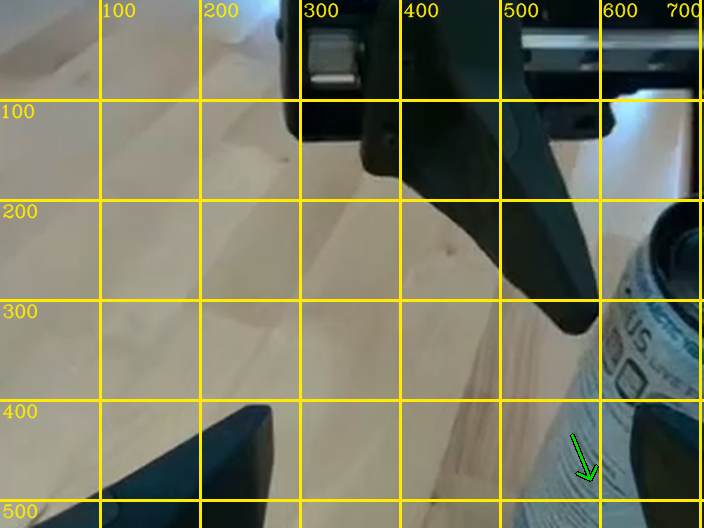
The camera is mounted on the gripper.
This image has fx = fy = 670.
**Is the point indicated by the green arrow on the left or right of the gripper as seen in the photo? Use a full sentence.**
To reach the point indicated by the green arrow, the hand has to go right.

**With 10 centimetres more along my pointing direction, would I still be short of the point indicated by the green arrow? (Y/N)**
N

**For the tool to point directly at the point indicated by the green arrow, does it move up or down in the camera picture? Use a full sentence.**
To face the point indicated by the green arrow head-on, the arm should shift in its camera frame down.

